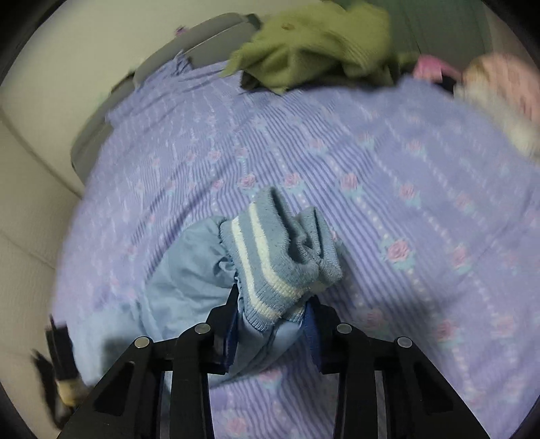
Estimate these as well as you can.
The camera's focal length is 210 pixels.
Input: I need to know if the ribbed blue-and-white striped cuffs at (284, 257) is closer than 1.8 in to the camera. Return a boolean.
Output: False
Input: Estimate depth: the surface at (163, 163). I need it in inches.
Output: The range from the camera to the surface at (163, 163) is 17.0 in.
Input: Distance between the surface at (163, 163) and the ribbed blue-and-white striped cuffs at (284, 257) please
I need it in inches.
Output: Going straight from the surface at (163, 163) to the ribbed blue-and-white striped cuffs at (284, 257) covers 18.6 in.
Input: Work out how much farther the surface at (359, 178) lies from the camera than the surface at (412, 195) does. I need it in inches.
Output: The extra depth of the surface at (359, 178) over the surface at (412, 195) is 1.3 in.
